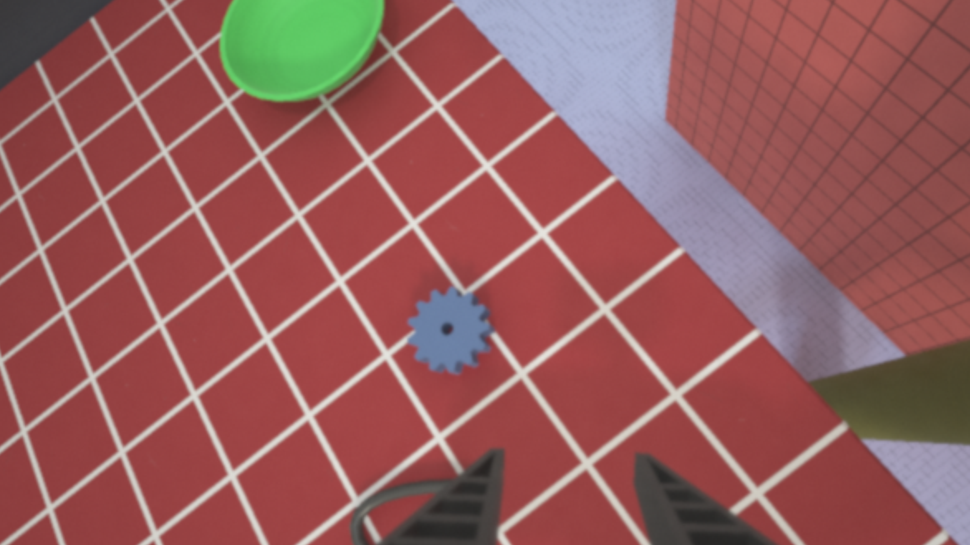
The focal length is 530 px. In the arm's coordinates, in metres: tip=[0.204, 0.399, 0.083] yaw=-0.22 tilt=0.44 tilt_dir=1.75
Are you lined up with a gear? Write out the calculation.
Gear: pixel (459, 340)
Where the gripper would land: (597, 449)
Error right in the picture ≈ -0.060 m
Error up in the picture ≈ 0.044 m
Picture right, in the arm's axes = (cos(yaw), sin(yaw)) = (cos(-0.22), sin(-0.22)) = (0.976, -0.218)
Picture up, in the arm's axes = (-sin(yaw), cos(yaw)) = (0.218, 0.976)
Move = error right · picture right + error up · picture up = -0.060 · (0.976, -0.218) + 0.044 · (0.218, 0.976) = (-0.049, 0.056) m
Goal = tip + move = (0.204, 0.399) + (-0.049, 0.056) = (0.155, 0.455) m
Distance to move = √((-0.049)² + 0.056²) = 0.074 m
Lined up (within 0.02 m)? 0.074 ≥ 0.02, so no
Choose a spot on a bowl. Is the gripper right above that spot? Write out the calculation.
Bowl: pixel (303, 24)
Where the gripper would land: (597, 449)
Error right in the picture ≈ -0.168 m
Error up in the picture ≈ 0.228 m
Picture right, in the arm's axes = (cos(yaw), sin(yaw)) = (cos(-0.22), sin(-0.22)) = (0.976, -0.218)
Picture up, in the arm's axes = (-sin(yaw), cos(yaw)) = (0.218, 0.976)
Move = error right · picture right + error up · picture up = -0.168 · (0.976, -0.218) + 0.228 · (0.218, 0.976) = (-0.114, 0.259) m
Goal = tip + move = (0.204, 0.399) + (-0.114, 0.259) = (0.090, 0.658) m
Distance to move = √((-0.114)² + 0.259²) = 0.283 m
Lined up (within 0.02 m)? 0.283 ≥ 0.02, so no
